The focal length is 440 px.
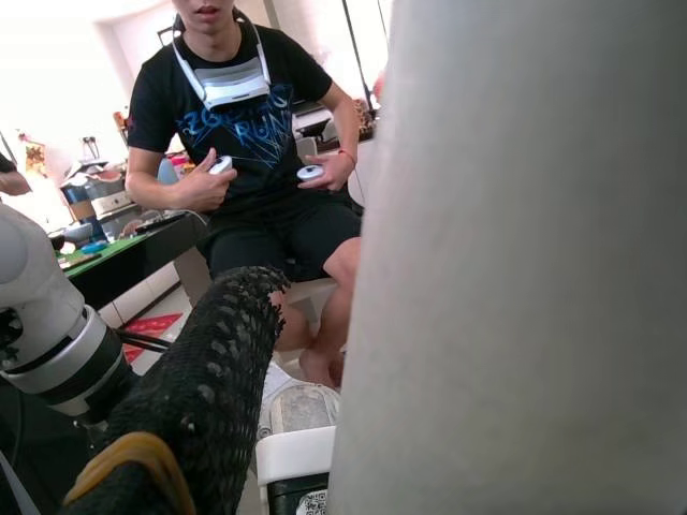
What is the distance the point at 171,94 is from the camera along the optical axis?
3.579ft

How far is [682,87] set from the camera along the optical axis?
0.097 metres

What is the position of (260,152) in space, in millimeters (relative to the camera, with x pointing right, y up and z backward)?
(-217, 260, -1153)

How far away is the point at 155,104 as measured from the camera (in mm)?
1076

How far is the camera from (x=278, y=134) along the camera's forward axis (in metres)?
1.166

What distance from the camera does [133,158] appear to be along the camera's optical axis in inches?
42.82

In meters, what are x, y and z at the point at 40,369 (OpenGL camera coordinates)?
(-0.196, -0.078, -0.282)

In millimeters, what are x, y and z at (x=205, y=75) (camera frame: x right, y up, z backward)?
(-337, 433, -1073)

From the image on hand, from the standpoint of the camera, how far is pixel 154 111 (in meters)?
1.078

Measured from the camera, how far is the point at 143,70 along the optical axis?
1078 millimetres

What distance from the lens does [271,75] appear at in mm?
1122

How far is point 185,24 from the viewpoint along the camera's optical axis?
102.3 cm

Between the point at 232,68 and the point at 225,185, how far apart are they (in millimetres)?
338
